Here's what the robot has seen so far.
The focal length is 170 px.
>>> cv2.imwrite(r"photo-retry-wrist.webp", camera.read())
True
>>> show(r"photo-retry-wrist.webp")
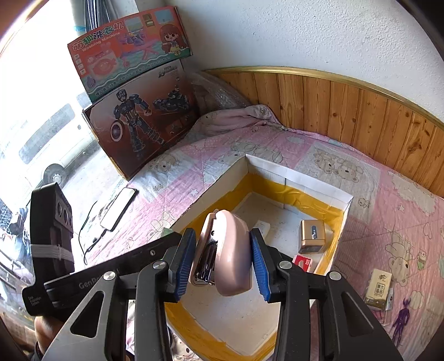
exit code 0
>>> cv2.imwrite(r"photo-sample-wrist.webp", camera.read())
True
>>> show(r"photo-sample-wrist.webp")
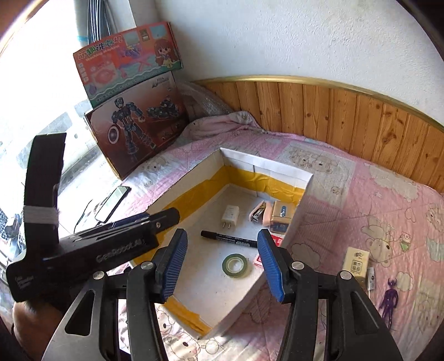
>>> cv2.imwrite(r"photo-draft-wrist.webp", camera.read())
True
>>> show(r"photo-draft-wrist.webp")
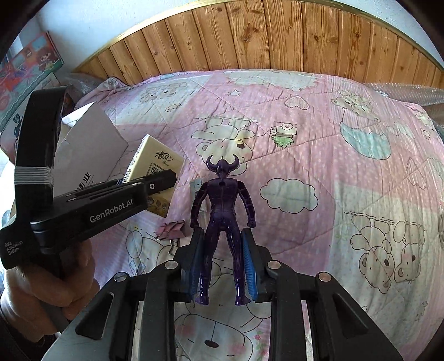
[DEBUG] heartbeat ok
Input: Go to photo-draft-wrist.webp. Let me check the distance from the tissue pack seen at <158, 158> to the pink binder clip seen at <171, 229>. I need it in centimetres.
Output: about 8.2 centimeters
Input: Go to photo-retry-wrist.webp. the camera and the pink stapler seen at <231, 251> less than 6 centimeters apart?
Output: no
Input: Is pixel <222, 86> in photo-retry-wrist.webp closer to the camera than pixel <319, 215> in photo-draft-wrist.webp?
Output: no
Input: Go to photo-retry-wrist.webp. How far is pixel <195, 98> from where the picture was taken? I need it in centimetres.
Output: about 68.7 centimeters
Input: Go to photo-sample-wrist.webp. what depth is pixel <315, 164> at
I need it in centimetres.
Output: about 45.9 centimeters
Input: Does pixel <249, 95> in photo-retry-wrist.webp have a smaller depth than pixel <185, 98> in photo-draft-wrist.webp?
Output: no
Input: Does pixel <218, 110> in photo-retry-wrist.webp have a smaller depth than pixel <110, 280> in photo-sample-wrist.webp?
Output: no
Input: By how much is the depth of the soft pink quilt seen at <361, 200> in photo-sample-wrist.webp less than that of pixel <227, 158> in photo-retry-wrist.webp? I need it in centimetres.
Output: 20.7 centimeters
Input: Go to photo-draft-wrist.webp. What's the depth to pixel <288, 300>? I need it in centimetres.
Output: about 5.4 centimeters
